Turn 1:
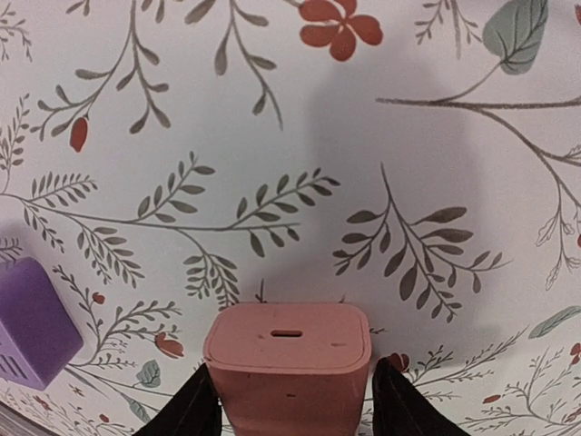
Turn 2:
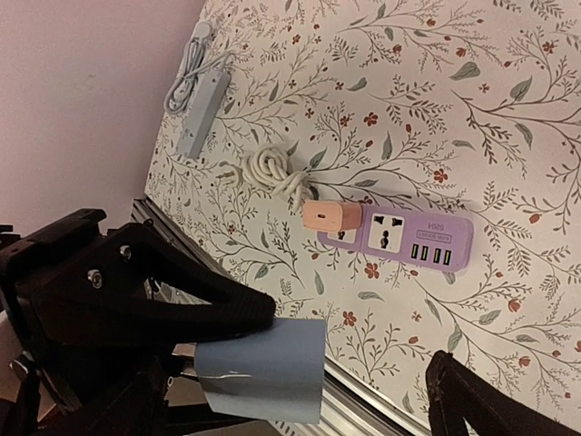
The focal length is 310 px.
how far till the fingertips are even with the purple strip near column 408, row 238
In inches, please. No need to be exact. 7
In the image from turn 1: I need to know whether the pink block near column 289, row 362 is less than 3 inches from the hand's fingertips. Yep
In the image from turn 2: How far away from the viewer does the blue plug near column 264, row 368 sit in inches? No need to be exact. 3
